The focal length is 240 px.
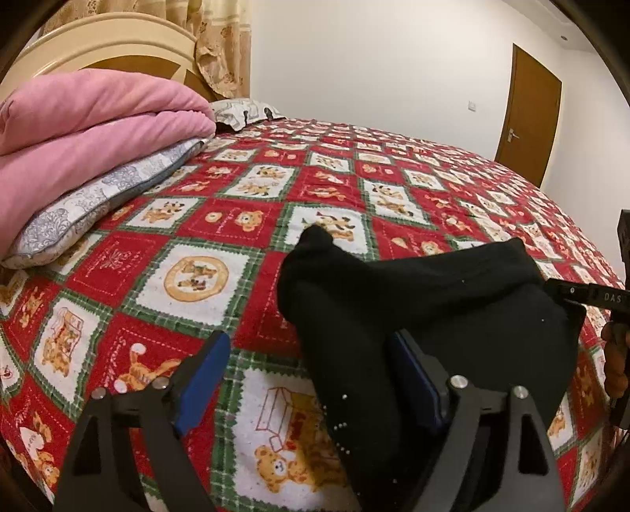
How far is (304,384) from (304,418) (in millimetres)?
19

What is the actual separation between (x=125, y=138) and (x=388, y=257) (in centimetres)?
37.9

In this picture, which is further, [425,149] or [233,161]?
[425,149]

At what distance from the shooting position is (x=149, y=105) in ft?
0.869

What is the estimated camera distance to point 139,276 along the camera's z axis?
0.538ft

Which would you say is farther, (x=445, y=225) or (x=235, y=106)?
(x=235, y=106)

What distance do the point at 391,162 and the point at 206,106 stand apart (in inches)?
18.12

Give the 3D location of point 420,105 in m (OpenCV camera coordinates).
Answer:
(1.046, -1.515, 1.676)

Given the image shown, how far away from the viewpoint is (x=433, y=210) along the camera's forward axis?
0.318 meters

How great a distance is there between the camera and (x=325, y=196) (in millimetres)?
295

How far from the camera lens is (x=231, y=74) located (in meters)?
1.014

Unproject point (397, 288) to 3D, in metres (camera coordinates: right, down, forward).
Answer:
(0.046, 0.010, 0.116)

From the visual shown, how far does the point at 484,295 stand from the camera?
0.125 meters

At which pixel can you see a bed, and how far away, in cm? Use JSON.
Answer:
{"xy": [205, 221], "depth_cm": 23.1}

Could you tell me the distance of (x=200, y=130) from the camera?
0.418 metres

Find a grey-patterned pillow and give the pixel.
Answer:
(99, 201)

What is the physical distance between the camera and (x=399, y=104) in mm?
1715

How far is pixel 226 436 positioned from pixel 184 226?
20.0 centimetres

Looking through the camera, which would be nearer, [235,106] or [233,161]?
[233,161]

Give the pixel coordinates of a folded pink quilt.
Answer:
(91, 118)
